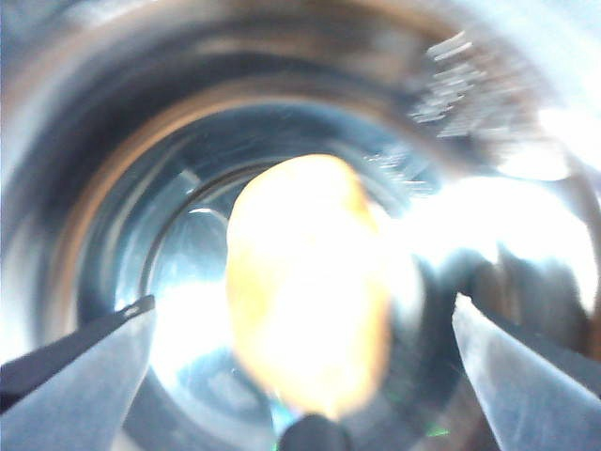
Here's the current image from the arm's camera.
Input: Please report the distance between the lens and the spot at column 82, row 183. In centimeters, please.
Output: 17.0 centimeters
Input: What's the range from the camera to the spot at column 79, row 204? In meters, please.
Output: 0.174 meters
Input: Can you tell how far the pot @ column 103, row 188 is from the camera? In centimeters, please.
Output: 17.9 centimeters
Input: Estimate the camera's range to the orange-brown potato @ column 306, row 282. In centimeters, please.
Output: 13.6 centimeters
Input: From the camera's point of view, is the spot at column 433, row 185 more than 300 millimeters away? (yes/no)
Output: no
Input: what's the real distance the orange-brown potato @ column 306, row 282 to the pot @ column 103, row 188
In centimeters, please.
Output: 10.1 centimeters
